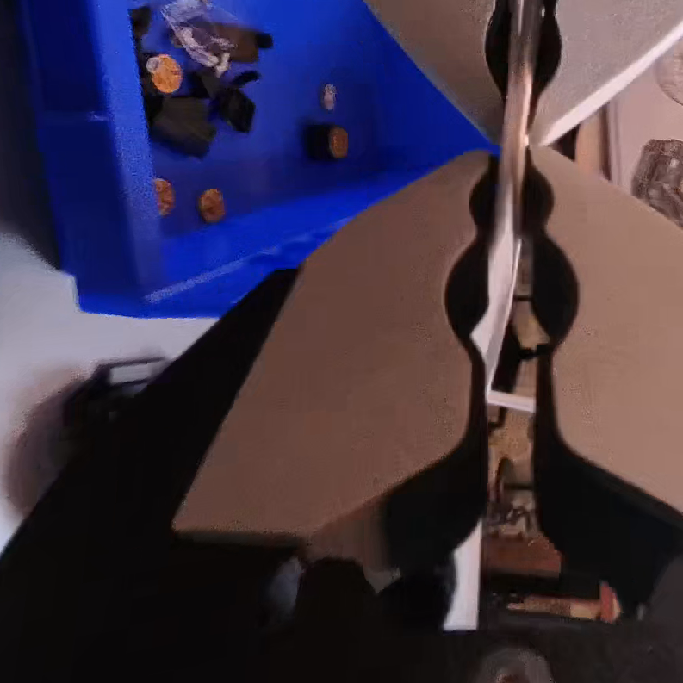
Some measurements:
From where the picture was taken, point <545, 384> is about 0.077 meters away.
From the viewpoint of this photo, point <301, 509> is 0.073 meters away.
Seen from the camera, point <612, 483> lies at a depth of 0.067 meters.
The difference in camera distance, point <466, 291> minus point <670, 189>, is -0.308 meters.
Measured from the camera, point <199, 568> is 0.071 meters away.
